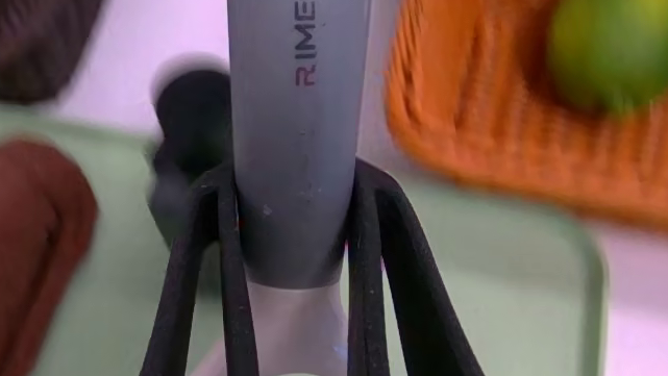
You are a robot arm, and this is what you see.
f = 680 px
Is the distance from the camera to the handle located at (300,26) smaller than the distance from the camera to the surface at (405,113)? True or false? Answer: true
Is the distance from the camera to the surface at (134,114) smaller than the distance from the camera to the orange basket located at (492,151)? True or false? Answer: false
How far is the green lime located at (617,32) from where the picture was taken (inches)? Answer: 13.7 inches
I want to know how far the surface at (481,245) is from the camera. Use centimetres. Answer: 36.8 centimetres
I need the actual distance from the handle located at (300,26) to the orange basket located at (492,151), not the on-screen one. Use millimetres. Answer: 195 millimetres
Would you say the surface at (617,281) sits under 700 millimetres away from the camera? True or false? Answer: true
